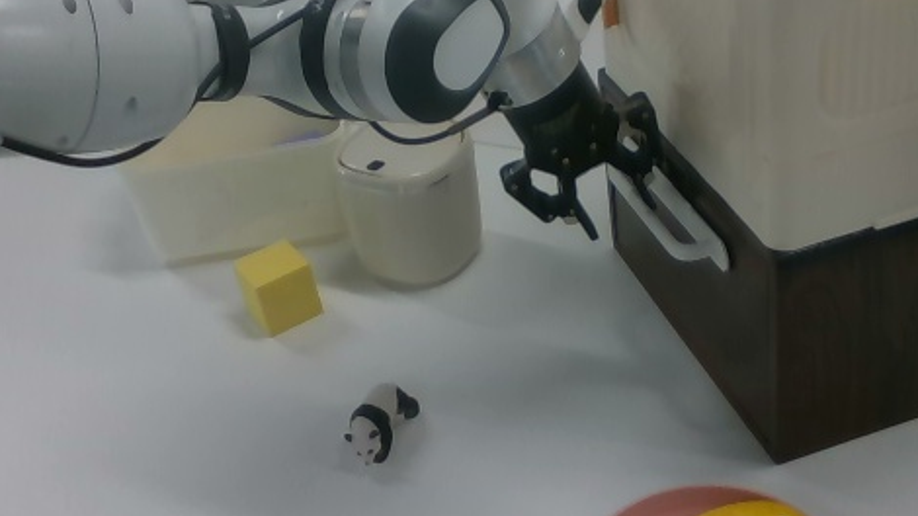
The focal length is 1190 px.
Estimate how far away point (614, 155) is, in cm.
96.6
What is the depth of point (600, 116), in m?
0.948
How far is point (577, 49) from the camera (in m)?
0.896
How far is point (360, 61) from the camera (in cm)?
78.5
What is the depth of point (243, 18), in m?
0.810
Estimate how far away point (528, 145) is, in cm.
94.0
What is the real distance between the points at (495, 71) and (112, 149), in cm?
31.6
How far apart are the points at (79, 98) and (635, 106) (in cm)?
48.7
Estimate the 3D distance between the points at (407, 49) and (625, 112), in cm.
25.0
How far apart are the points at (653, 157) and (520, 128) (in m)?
0.126
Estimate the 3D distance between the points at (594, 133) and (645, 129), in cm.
4.2
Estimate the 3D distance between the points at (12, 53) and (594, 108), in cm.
47.3
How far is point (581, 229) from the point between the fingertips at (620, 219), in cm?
3.7
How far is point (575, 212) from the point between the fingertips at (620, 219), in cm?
5.2
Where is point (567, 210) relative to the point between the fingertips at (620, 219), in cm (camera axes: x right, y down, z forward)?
-4.8, -0.8, -3.3
